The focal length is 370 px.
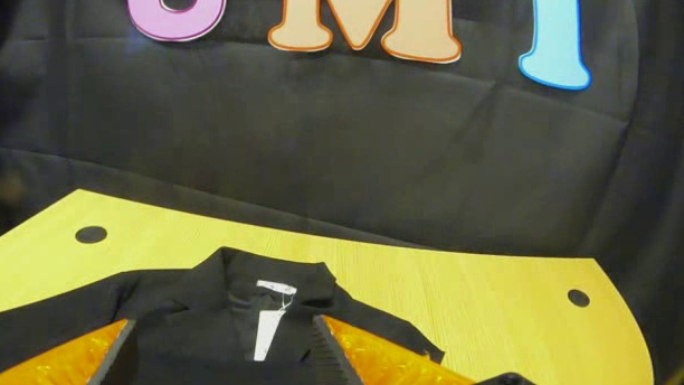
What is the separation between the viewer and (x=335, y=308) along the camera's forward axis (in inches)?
16.98

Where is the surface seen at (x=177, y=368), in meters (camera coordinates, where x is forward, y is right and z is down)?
(0.295, -0.145, 0.198)

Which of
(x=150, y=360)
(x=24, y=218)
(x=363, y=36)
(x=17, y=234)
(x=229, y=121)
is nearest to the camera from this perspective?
(x=150, y=360)

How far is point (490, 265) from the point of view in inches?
24.62

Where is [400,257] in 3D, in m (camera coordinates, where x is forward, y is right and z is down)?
(0.612, 0.104, 0.121)

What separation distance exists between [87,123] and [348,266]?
0.723 m

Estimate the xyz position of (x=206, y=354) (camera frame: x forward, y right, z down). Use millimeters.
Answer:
(329, -127, 191)

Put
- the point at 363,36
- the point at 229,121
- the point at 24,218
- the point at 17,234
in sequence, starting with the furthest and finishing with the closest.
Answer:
the point at 24,218 → the point at 229,121 → the point at 363,36 → the point at 17,234

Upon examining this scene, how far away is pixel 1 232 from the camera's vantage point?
2.620 feet

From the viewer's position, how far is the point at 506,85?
2.037 ft

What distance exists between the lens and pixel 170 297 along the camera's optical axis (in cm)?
39.4

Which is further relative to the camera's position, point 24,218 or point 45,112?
point 24,218

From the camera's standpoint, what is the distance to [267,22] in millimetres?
626

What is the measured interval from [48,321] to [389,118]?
2.113 feet

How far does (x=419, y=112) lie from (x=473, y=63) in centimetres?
15.1

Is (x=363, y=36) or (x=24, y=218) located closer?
(x=363, y=36)

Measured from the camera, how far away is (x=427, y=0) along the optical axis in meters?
0.580

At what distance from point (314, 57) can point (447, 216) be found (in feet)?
1.397

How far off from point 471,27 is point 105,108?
81.5cm

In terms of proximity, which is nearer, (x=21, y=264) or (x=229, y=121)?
(x=21, y=264)

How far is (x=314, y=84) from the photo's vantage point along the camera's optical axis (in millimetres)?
666

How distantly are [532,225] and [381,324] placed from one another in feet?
1.504

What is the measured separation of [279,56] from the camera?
65.0cm
